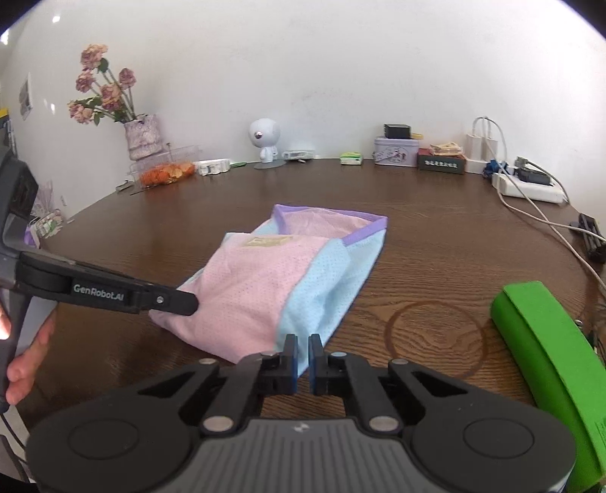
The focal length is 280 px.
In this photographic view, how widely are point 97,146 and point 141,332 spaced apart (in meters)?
1.414

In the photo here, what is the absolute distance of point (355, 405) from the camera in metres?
0.066

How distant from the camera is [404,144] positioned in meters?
0.563

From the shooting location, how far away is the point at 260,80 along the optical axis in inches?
25.80

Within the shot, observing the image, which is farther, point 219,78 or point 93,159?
point 93,159

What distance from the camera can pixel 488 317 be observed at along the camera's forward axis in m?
0.189

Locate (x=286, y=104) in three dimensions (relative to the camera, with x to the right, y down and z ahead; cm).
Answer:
(-4.3, -46.9, 67.6)

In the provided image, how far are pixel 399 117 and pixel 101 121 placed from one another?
1.316 metres

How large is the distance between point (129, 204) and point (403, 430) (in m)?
0.797

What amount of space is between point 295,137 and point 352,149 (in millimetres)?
165

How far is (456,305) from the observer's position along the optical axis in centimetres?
20.7

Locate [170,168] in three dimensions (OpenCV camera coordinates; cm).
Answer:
(-40.2, -32.5, 75.4)

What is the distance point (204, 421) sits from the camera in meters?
0.056

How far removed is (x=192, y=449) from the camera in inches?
1.84

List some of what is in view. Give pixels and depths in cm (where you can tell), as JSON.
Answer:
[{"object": "flower vase", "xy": [142, 135], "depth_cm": 77.7}, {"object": "green box", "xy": [549, 364]}]

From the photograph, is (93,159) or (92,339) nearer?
(92,339)

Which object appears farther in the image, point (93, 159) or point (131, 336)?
point (93, 159)

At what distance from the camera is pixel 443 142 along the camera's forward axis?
58.1 cm
